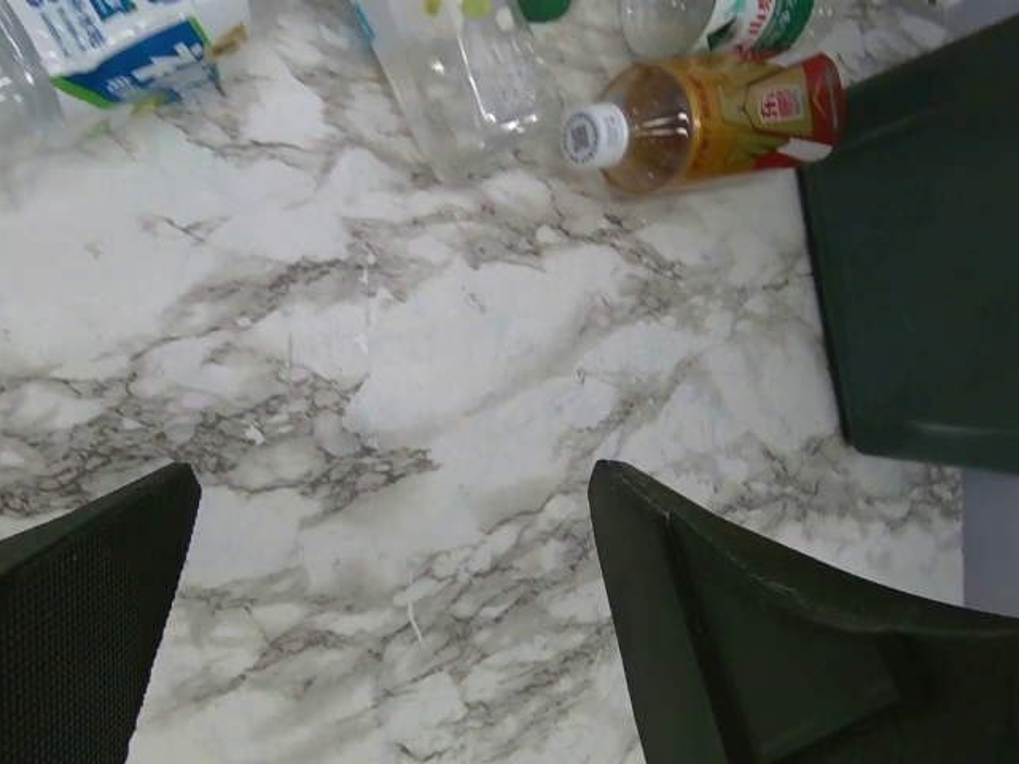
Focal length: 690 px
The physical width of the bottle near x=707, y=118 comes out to 0.060 m.
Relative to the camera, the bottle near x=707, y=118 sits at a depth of 0.339 m.
